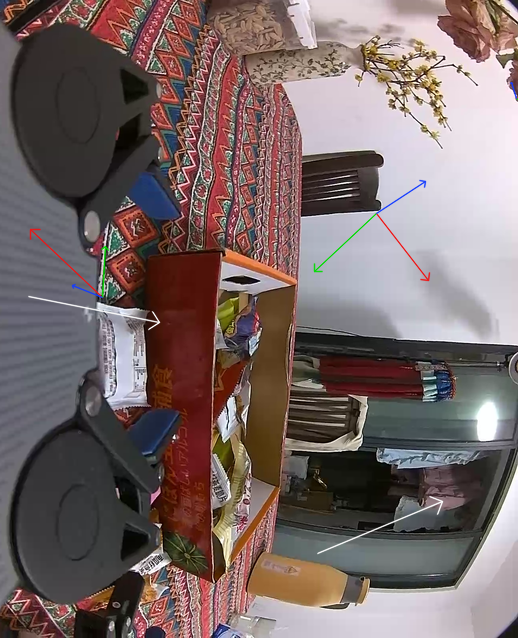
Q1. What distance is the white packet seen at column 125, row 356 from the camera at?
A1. In camera coordinates, the white packet seen at column 125, row 356 has a depth of 18.5 cm.

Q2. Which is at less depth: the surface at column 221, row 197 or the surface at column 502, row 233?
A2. When the surface at column 221, row 197 and the surface at column 502, row 233 are compared by distance to the camera, the closer is the surface at column 221, row 197.

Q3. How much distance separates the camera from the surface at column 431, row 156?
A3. Looking through the camera, the surface at column 431, row 156 is about 69.1 cm away.

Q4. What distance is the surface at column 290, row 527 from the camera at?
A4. The estimated depth of the surface at column 290, row 527 from the camera is 210.2 cm.

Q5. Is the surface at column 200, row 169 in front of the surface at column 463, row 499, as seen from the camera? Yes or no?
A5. Yes

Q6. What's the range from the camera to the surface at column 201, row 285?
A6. The distance from the camera to the surface at column 201, row 285 is 20.8 cm.

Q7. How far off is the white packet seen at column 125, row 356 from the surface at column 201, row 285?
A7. The surface at column 201, row 285 and the white packet seen at column 125, row 356 are 7.3 cm apart.

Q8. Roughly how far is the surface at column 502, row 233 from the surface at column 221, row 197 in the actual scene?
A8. The straight-line distance between the surface at column 502, row 233 and the surface at column 221, row 197 is 154.5 cm.

